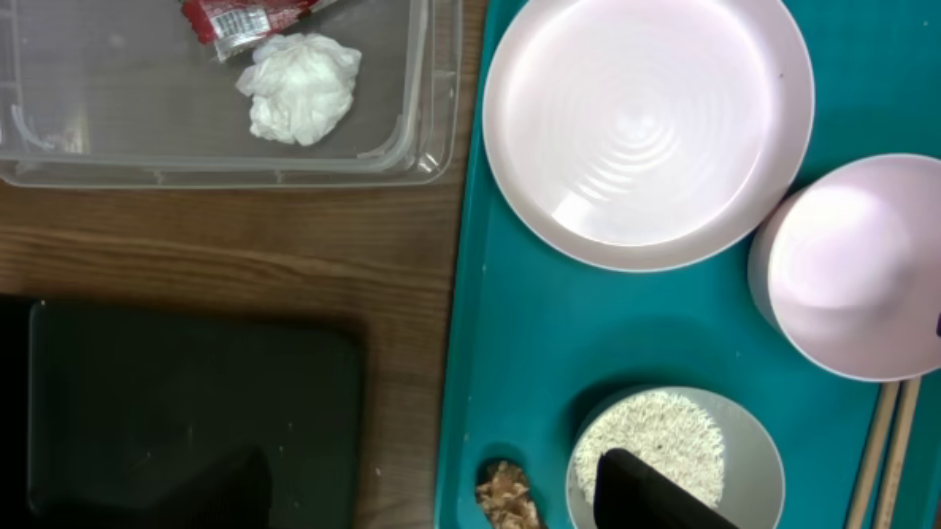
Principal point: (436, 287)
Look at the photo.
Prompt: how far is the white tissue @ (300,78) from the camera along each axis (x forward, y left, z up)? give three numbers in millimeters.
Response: (300, 78, 122)

